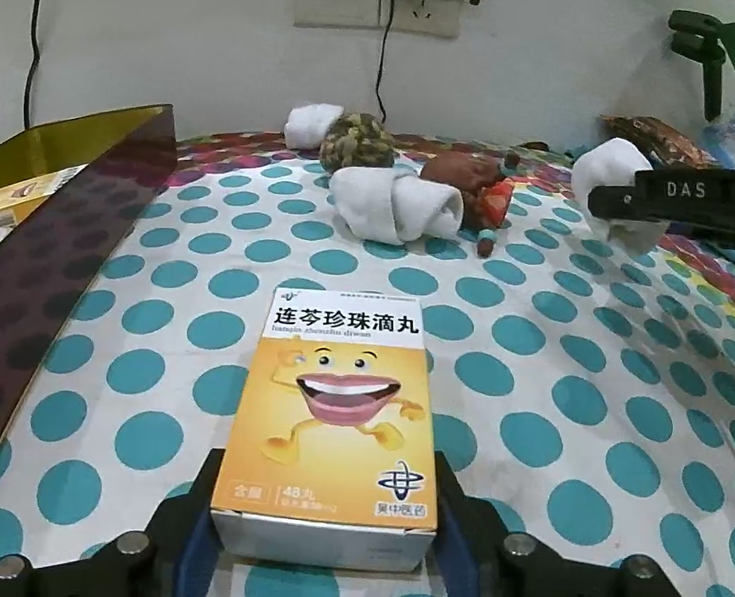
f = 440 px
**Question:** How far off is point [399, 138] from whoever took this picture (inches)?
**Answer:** 17.1 inches

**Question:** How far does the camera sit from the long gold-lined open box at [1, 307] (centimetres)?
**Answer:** 11.8 centimetres

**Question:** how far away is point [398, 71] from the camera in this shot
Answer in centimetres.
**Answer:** 42.1 centimetres

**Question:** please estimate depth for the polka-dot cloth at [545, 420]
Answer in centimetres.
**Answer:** 15.0 centimetres

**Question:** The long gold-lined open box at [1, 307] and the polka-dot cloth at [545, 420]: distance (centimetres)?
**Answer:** 20.9 centimetres

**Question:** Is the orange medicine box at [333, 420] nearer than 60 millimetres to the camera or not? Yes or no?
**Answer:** No

